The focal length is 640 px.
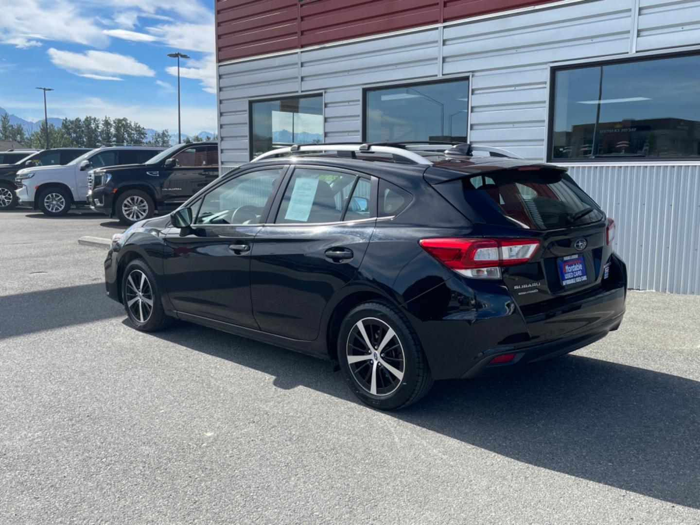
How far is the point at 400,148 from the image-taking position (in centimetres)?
452

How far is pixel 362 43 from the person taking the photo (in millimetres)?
9578

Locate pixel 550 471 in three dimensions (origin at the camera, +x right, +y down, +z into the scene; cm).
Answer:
(101, 105, 321)

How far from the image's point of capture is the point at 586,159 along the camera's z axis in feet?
25.0

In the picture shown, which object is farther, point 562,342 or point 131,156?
point 131,156

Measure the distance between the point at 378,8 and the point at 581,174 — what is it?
3.92 meters

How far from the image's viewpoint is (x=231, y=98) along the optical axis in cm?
1179

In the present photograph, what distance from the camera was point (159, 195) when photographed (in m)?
15.1

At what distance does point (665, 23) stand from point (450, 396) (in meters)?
5.06

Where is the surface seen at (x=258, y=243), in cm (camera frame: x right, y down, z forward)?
(-66, -14, 460)

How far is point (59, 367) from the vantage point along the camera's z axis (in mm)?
4793

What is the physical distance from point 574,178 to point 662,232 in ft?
3.94

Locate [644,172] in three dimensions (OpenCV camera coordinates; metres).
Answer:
(3.32, -1.01, 7.18)

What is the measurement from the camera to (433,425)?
3.79 meters

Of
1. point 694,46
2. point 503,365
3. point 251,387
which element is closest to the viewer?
point 503,365

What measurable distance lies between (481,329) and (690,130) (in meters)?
4.83

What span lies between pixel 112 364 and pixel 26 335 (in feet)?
4.37

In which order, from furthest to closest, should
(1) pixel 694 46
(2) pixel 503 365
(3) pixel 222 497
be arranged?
(1) pixel 694 46 > (2) pixel 503 365 > (3) pixel 222 497

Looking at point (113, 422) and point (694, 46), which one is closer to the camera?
point (113, 422)

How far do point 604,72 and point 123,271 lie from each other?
18.8 feet

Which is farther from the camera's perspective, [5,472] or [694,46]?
[694,46]

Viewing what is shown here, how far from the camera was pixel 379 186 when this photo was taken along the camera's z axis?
4.07m

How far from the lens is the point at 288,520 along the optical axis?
277cm
